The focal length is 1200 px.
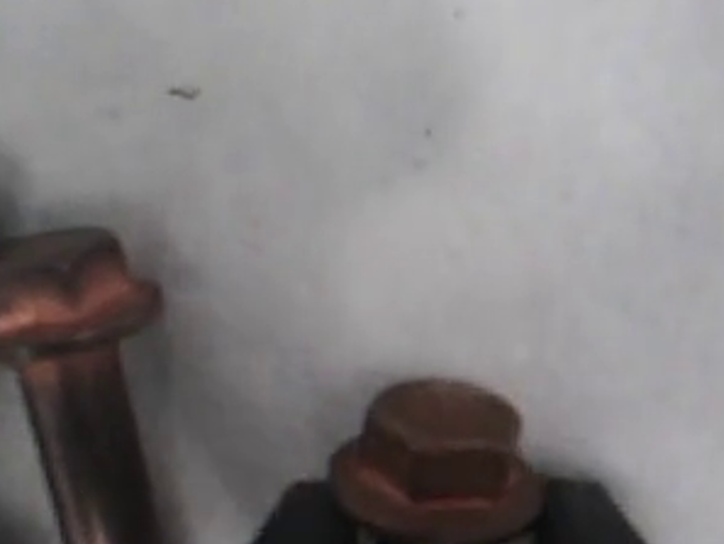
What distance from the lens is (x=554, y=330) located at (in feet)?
0.391

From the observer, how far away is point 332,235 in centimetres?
12.2

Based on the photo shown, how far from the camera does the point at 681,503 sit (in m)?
0.120

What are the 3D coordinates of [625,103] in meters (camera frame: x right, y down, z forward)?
(0.025, -0.016, 0.113)

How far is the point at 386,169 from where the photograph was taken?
12.0 cm

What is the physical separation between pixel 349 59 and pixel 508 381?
36 mm

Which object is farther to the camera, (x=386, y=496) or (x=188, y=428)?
(x=188, y=428)

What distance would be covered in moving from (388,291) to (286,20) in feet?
0.094

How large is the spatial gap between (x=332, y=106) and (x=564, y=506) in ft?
0.146

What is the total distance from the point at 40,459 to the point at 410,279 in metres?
0.041

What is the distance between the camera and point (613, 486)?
121mm

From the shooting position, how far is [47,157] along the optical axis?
127mm

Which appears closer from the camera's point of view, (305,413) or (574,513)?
(574,513)

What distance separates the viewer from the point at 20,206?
0.422 ft

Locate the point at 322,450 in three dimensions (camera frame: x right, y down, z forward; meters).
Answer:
(-0.004, 0.019, 0.127)

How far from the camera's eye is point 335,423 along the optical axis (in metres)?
0.126

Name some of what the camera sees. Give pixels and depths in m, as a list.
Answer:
- copper bolt (437, 447): 0.106 m
